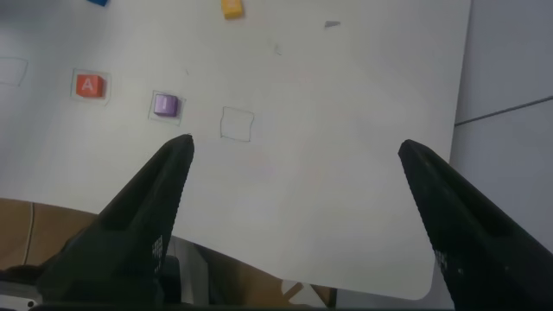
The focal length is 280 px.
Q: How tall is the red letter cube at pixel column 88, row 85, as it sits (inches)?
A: approx. 0.6 inches
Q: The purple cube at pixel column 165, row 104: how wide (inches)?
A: approx. 1.3 inches
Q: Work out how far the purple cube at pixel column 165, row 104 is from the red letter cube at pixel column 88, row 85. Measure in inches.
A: approx. 4.5 inches
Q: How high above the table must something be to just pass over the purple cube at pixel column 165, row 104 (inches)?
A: approx. 0.6 inches
